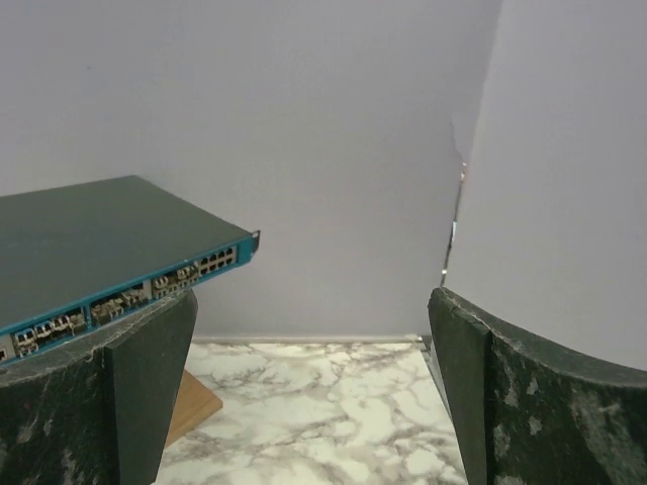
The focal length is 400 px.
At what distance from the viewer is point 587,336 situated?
0.416 m

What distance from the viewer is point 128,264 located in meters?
0.446

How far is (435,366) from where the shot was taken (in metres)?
0.770

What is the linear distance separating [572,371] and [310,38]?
2.101 ft

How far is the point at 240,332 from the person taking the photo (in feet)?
2.721

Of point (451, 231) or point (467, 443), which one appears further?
point (451, 231)

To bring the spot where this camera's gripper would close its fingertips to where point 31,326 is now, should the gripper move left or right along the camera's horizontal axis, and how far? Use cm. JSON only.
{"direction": "left", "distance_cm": 25.7}

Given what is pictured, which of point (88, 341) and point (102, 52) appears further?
point (102, 52)

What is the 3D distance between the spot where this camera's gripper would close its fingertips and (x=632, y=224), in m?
0.367

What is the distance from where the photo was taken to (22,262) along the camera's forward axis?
0.415m

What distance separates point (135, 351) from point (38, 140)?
713 mm

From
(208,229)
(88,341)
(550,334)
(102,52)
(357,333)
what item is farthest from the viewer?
(357,333)

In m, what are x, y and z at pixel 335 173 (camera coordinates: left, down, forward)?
(-0.015, -0.129, 0.709)

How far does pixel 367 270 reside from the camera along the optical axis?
800 mm

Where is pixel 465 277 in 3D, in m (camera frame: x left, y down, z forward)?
(-0.252, 0.058, 0.718)

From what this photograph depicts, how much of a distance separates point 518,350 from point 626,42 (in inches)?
17.56

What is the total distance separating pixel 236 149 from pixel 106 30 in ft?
0.819

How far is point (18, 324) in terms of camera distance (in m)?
0.337

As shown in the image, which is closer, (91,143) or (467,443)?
(467,443)

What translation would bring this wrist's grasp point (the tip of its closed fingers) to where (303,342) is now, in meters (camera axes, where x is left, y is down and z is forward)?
(0.041, 0.178, 0.664)

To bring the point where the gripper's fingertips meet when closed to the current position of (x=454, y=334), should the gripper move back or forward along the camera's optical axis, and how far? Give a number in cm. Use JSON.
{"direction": "back", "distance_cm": 2.9}

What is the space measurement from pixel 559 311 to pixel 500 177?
0.756ft

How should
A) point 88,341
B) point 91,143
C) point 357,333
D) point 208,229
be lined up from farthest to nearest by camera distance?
point 357,333
point 91,143
point 208,229
point 88,341

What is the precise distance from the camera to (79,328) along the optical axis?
38.4 centimetres

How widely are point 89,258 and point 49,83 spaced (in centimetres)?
35.2

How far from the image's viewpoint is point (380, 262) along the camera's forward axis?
0.796 meters

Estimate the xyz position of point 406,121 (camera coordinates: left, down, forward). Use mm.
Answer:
(-137, -212, 678)
